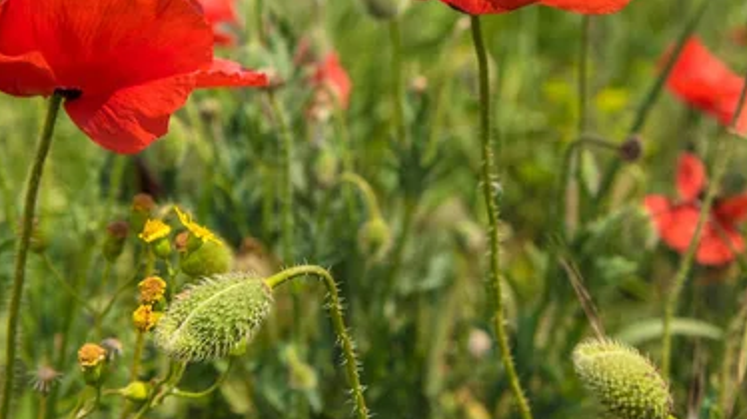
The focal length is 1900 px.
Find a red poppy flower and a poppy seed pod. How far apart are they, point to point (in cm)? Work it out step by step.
Red poppy flower: at (96, 38), depth: about 35.3 cm
Poppy seed pod: at (214, 318), depth: about 33.0 cm
Difference across the image: about 5.5 cm
Depth difference = 35.3 - 33.0 = 2.3 cm
Distance = sqrt(difference across the image^2 + depth difference^2) = sqrt(5.5^2 + 2.3^2) = 6.0 cm
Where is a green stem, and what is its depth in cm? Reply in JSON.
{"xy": [724, 148], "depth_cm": 49.0}
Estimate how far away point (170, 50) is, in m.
0.357
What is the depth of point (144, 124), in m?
0.360
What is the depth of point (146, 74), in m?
0.360
